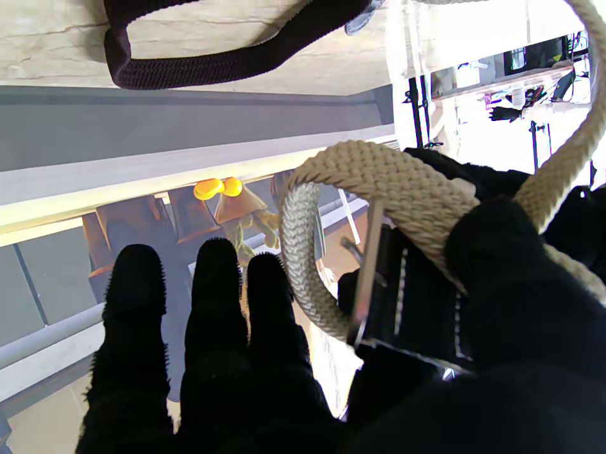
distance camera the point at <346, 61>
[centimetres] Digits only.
54.5
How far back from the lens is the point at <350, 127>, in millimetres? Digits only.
915
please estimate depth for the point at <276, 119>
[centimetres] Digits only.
67.6
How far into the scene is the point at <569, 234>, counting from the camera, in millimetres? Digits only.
210
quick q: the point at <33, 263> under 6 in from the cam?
nope
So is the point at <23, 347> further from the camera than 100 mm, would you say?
yep
